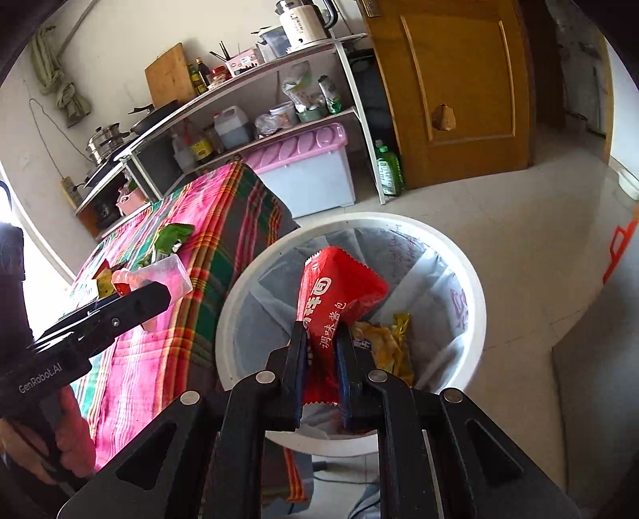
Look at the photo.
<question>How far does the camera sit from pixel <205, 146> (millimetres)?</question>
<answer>~1105 millimetres.</answer>
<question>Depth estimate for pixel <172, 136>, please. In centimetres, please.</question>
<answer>~103 centimetres.</answer>
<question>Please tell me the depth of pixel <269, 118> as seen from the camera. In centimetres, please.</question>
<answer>~101 centimetres.</answer>
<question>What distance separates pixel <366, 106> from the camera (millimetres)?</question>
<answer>~899 millimetres.</answer>
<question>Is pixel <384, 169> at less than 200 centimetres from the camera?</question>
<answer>Yes.</answer>
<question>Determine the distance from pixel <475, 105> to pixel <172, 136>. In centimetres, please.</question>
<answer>~151 centimetres.</answer>
